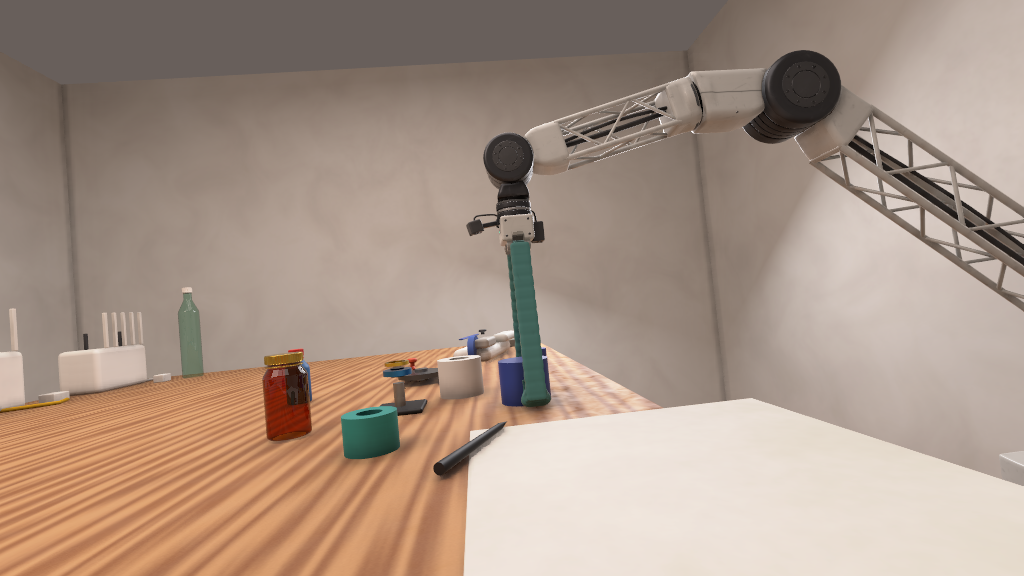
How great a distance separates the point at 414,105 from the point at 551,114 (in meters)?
0.910

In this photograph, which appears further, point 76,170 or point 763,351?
point 76,170

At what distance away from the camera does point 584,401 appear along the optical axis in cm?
80.1

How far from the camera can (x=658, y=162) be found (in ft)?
10.550

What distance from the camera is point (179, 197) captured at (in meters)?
2.968

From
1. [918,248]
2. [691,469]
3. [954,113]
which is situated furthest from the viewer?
[918,248]

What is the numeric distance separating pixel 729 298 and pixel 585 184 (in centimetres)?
118.7

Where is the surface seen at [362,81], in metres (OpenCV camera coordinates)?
(-0.977, -1.349, 3.086)

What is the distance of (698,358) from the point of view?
10.427ft

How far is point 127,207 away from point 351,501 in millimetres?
3418

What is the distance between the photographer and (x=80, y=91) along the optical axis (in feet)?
9.678

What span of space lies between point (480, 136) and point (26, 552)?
2.992 m

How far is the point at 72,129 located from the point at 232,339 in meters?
1.636

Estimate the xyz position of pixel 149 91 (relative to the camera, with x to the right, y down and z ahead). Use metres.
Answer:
(-2.288, -1.240, 2.981)

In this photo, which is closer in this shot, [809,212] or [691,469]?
[691,469]

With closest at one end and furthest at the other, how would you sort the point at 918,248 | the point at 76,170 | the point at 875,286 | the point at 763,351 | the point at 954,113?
the point at 954,113
the point at 918,248
the point at 875,286
the point at 763,351
the point at 76,170

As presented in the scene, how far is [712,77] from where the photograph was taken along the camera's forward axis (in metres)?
0.817

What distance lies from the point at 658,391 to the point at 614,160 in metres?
1.578

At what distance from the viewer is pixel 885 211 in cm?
87.8

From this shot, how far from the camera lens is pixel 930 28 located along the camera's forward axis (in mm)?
1599

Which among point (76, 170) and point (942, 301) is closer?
point (942, 301)

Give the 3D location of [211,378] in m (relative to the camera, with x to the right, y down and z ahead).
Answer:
(-1.183, 0.356, 1.860)

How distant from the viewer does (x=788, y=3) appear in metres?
2.254
